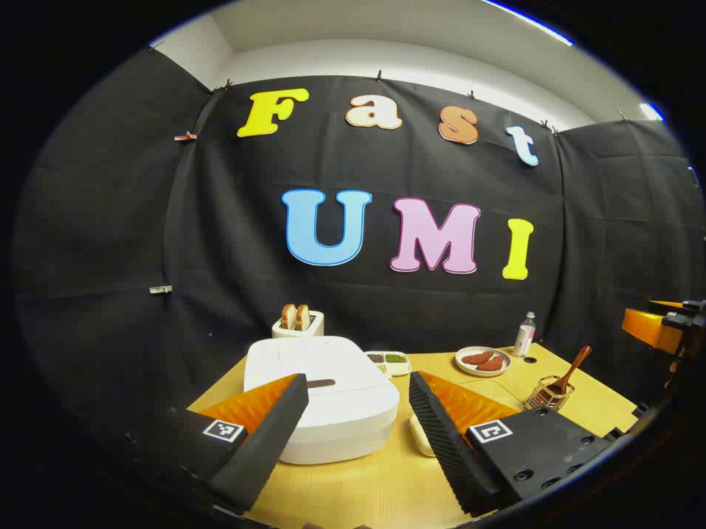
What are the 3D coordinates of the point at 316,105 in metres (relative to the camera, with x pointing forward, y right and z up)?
(0.785, -0.159, 0.782)

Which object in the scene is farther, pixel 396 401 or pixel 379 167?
pixel 379 167

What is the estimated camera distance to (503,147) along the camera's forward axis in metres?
0.801

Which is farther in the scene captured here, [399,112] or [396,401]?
[399,112]

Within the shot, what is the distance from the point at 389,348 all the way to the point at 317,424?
64.8 cm

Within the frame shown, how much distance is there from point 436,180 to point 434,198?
0.089 m

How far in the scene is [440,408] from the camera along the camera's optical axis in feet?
0.281

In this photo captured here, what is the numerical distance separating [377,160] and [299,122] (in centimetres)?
38.4

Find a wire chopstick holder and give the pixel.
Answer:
(549, 394)

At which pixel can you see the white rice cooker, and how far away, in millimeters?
[332, 411], 248 millimeters

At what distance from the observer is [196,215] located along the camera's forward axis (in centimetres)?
78.5

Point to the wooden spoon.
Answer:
(573, 365)

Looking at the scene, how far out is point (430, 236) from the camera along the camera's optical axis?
82.0 centimetres

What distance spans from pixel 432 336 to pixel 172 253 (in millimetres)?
1087

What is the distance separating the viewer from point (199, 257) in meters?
0.794

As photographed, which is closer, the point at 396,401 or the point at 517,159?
the point at 396,401

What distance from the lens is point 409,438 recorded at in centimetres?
34.3

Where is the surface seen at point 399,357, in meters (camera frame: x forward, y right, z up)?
(0.719, 0.156, -0.353)

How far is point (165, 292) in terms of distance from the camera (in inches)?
27.63

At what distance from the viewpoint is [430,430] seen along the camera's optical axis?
82mm
